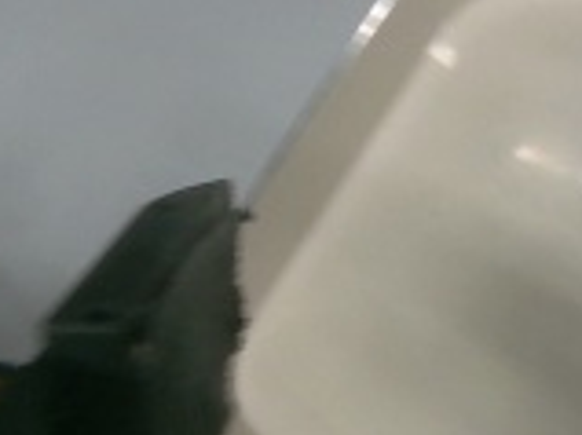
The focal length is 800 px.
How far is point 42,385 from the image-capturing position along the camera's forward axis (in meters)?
0.07

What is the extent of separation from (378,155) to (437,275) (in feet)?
0.13

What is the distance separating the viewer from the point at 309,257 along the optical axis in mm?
203

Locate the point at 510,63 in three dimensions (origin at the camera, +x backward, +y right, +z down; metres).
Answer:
(-0.192, 0.055, -0.038)

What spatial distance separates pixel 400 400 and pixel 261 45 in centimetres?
13.1

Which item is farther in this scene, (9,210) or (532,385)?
(9,210)

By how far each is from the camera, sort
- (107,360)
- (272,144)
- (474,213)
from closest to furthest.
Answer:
(107,360) < (474,213) < (272,144)

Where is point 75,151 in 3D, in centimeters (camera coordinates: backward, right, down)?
(-28.7, -7.4, -2.3)

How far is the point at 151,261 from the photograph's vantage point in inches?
3.29

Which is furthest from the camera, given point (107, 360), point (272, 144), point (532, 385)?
point (272, 144)

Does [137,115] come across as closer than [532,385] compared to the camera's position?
No

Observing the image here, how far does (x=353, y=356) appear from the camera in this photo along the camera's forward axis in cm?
18.2

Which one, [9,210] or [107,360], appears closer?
[107,360]

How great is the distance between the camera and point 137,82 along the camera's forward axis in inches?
11.24

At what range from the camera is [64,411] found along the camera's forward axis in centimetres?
7.3

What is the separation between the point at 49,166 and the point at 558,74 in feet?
0.61

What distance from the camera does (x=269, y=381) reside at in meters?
0.19

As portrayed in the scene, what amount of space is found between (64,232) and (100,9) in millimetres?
103

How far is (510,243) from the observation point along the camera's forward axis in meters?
0.17

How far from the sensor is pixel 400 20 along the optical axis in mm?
204

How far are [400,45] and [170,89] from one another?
0.10m

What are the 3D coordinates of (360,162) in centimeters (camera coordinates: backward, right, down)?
(-20.6, 1.9, -1.4)
